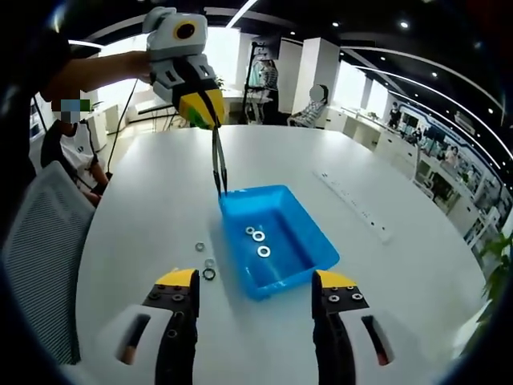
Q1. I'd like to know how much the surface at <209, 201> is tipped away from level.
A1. 0°.

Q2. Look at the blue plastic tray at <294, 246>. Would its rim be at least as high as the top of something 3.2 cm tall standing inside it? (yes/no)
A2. Yes.

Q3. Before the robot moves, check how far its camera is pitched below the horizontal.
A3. 37°.

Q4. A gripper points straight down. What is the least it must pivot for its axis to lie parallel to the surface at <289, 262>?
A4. 90°.

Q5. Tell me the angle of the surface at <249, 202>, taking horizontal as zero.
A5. 82°.

